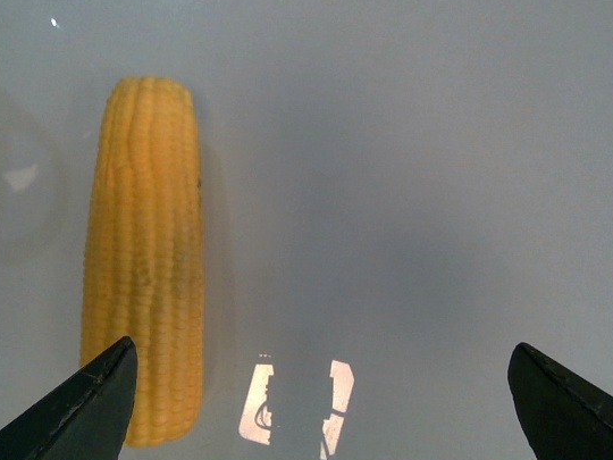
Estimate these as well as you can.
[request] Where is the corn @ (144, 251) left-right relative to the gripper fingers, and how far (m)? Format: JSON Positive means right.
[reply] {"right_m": -0.063}
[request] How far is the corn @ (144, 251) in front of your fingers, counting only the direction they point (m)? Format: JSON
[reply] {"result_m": 0.077}
